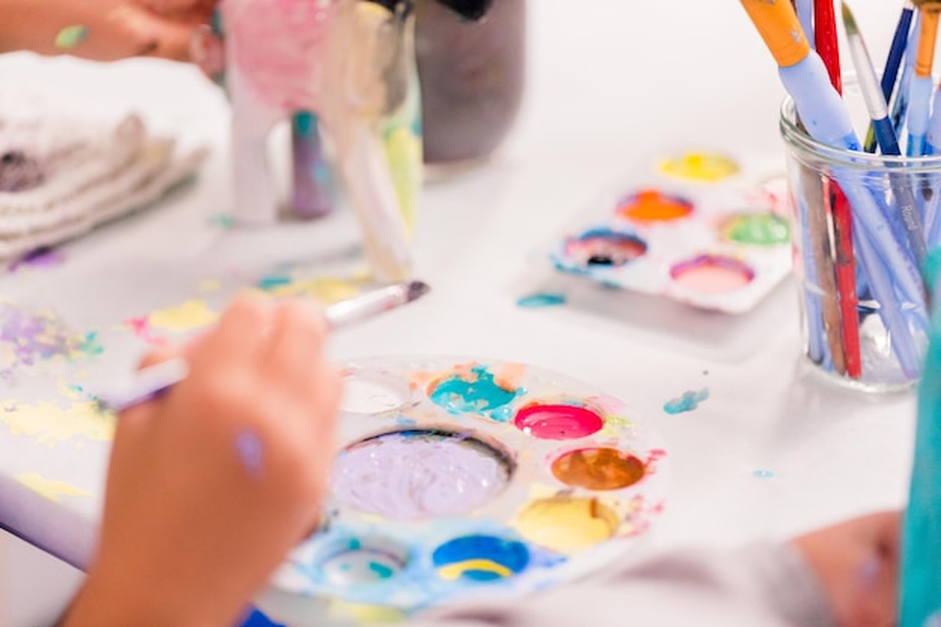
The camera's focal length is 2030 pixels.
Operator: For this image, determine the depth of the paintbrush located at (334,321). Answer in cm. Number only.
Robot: 78.4
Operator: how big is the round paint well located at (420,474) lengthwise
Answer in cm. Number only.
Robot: 7.6
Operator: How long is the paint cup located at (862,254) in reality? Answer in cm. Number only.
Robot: 13.7
